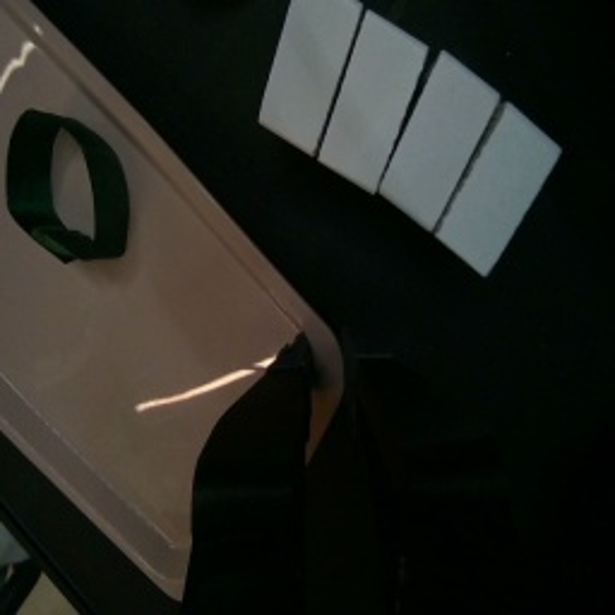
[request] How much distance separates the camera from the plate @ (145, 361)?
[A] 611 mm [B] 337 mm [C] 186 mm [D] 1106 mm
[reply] C
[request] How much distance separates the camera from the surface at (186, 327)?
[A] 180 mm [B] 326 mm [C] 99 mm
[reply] A
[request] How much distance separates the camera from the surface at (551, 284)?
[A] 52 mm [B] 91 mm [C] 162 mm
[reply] C
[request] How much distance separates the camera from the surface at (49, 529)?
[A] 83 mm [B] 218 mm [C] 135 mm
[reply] B
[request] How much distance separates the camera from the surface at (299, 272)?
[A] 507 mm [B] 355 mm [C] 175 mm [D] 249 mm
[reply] C
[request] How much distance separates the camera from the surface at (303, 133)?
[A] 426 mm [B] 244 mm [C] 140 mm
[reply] C
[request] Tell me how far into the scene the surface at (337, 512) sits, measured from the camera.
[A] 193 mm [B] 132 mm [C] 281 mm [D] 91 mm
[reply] A
